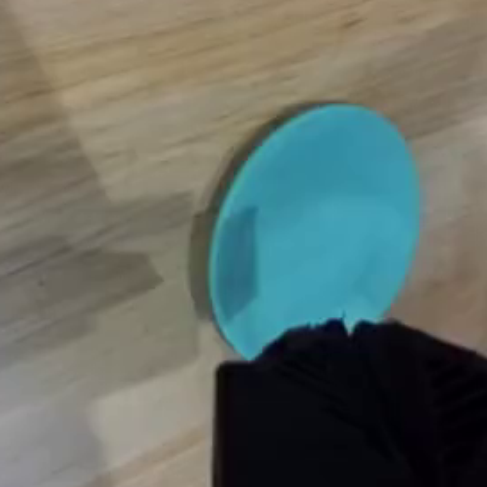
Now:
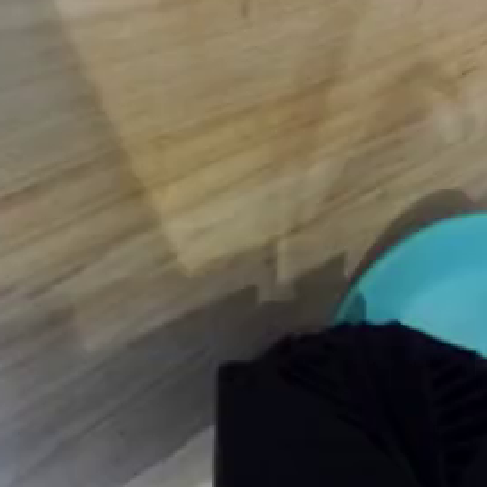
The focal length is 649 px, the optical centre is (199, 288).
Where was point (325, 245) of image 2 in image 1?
[221, 157]
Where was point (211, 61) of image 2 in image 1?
out of view
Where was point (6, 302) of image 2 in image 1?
out of view
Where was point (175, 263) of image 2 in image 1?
[79, 151]
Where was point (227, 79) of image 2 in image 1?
[108, 13]
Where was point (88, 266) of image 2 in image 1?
[2, 143]
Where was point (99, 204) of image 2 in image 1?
[7, 96]
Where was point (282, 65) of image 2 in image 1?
[158, 5]
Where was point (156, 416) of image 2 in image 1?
[72, 275]
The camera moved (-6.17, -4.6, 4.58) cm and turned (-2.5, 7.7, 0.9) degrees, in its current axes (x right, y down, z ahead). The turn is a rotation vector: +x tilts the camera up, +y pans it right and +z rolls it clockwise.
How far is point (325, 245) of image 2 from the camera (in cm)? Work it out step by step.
Match in image 1: (221, 157)
Lens distortion: small
With the camera's turn undone = (221, 157) rotated by (2.5, -7.7, -0.9) degrees = (131, 127)
Parallax in x = 131 − 325 = -194 px
Pixels from centre = 131 − 199 = -68 px
Depth = (focal length × move right − pixels from centre × move ahead) ÷ parallax = (649 × (-6.17) − (-68) × 4.58) ÷ (-194) = (-4004.33 − (-311.44)) ÷ (-194) = -3692.89 ÷ (-194) = 19.0 cm
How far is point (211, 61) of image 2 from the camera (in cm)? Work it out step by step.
Match in image 1: out of view, so can't triangulate
Depth ≈ 13.9 cm
